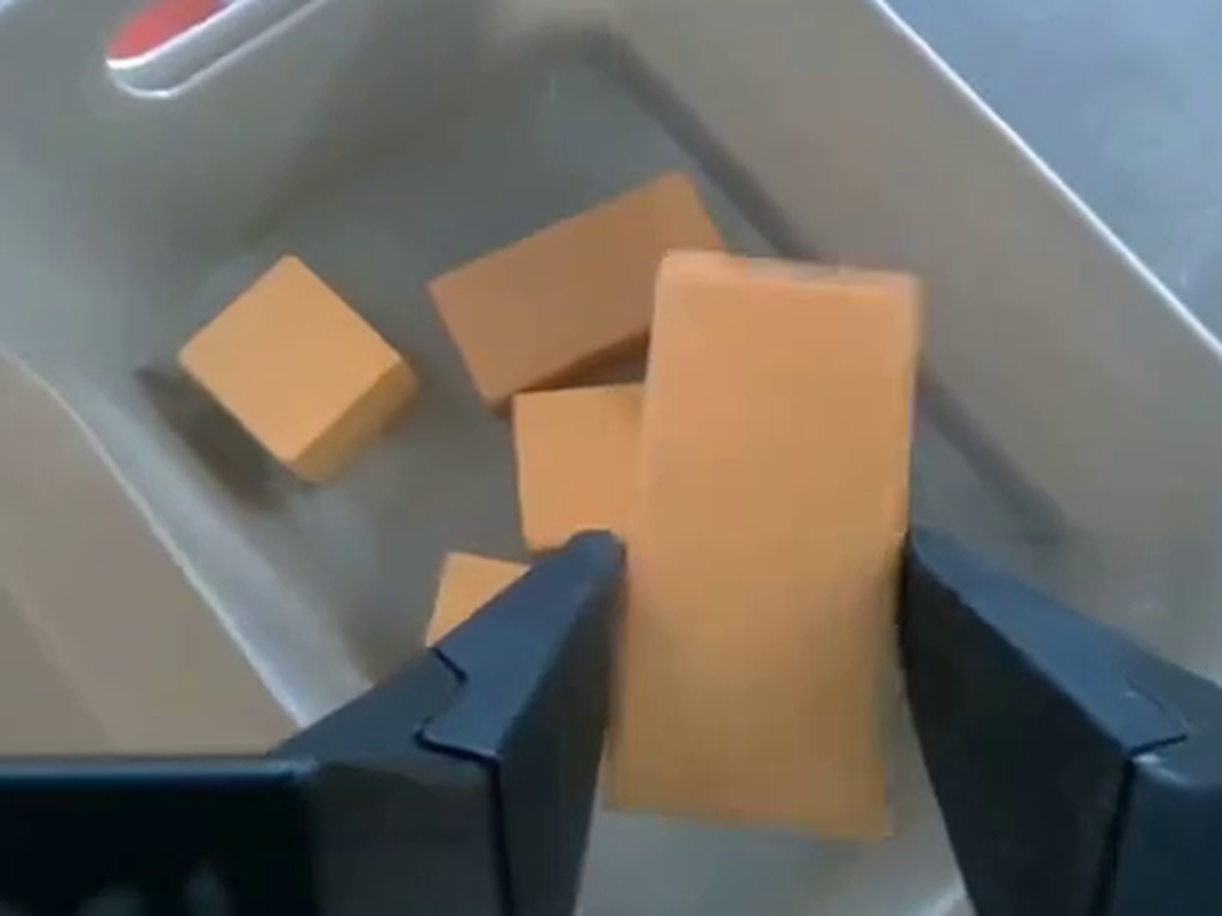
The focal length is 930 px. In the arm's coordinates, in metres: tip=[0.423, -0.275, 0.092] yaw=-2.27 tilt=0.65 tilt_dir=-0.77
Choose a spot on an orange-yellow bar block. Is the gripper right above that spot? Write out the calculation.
Orange-yellow bar block: at (576, 422)
Where the gripper would land: (761, 567)
Error right in the picture ~ -0.025 m
Error up in the picture ~ 0.035 m
Picture right, in the arm's axes = (cos(yaw), sin(yaw)) = (cos(-2.27), sin(-2.27)) = (-0.644, -0.765)
Picture up, in the arm's axes = (-sin(yaw), cos(yaw)) = (0.765, -0.644)
Move = error right * picture right + error up * picture up = -0.025 * (-0.644, -0.765) + 0.035 * (0.765, -0.644) = (0.043, -0.003) m
New position = tip + move = (0.423, -0.275) + (0.043, -0.003) = (0.466, -0.278) m
Distance to move = sqrt(0.043**2 + (-0.003)**2) = 0.043 m
Lined up (within 0.02 m)? 0.043 >= 0.02, so no
